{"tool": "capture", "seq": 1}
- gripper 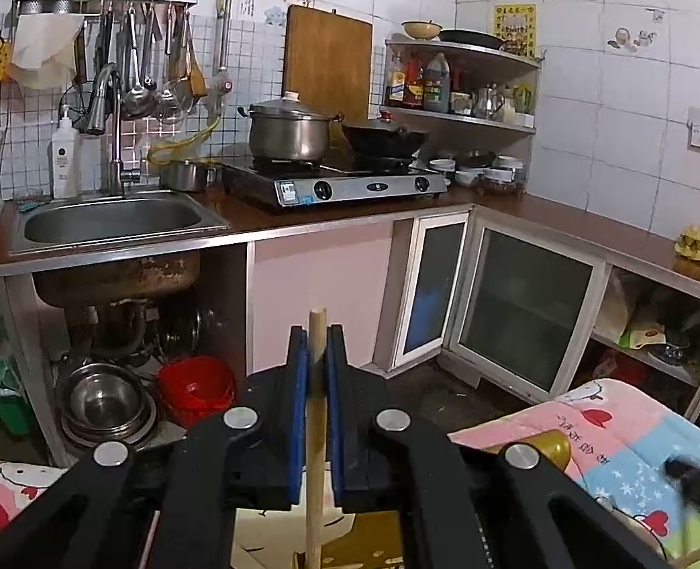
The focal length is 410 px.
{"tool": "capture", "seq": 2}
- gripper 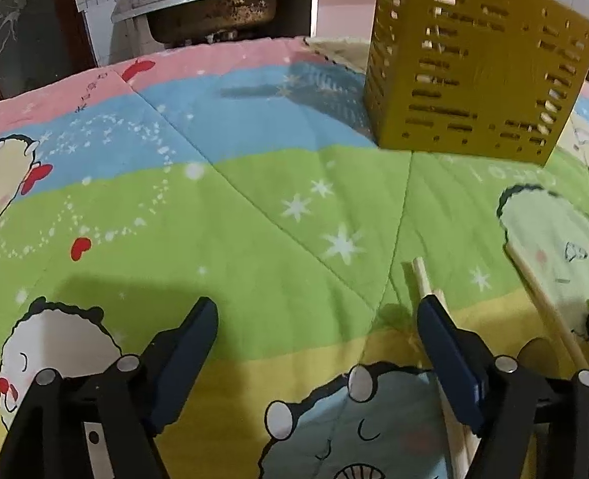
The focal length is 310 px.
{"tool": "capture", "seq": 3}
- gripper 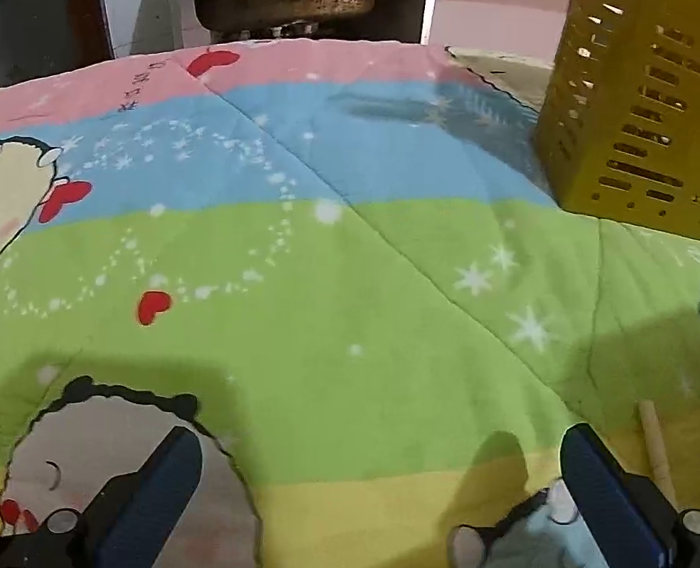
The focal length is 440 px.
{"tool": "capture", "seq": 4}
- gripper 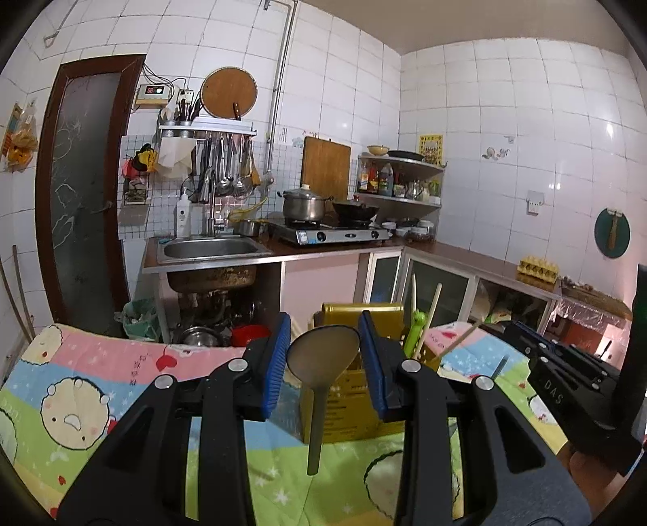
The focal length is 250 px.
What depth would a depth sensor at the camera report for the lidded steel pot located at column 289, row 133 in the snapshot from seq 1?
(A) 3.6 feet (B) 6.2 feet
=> (A) 3.6 feet
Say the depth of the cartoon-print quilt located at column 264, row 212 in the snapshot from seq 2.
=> 0.5 feet
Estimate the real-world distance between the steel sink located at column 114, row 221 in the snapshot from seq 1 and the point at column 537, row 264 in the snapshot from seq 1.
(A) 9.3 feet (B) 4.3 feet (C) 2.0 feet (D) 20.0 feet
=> (B) 4.3 feet
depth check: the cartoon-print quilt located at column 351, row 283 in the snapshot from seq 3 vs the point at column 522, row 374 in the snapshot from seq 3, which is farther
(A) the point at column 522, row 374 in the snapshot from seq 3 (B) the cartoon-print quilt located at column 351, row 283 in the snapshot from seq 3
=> (B) the cartoon-print quilt located at column 351, row 283 in the snapshot from seq 3
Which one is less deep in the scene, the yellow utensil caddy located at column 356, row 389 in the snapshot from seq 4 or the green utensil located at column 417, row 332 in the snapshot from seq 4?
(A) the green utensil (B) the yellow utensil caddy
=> (B) the yellow utensil caddy
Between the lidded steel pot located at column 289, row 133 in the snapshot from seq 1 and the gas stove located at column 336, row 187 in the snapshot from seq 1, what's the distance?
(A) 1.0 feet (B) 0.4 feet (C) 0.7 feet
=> (C) 0.7 feet
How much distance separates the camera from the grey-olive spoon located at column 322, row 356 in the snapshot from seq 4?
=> 0.3 feet
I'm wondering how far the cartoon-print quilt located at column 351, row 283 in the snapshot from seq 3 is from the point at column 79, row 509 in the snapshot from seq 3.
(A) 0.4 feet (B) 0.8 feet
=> (A) 0.4 feet
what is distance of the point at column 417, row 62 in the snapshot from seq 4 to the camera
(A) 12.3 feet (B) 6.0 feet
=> (B) 6.0 feet
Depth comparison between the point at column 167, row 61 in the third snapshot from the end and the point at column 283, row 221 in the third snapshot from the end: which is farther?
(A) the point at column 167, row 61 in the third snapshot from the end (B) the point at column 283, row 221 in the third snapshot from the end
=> (A) the point at column 167, row 61 in the third snapshot from the end
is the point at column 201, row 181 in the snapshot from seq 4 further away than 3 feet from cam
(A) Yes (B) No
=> (A) Yes
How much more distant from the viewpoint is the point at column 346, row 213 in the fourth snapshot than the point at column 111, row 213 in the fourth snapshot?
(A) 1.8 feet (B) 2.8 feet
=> (A) 1.8 feet
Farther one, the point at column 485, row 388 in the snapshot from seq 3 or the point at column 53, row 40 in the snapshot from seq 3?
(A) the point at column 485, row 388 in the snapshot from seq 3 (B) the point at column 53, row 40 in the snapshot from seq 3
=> (B) the point at column 53, row 40 in the snapshot from seq 3
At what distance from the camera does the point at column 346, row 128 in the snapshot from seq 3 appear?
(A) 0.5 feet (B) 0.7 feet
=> (B) 0.7 feet
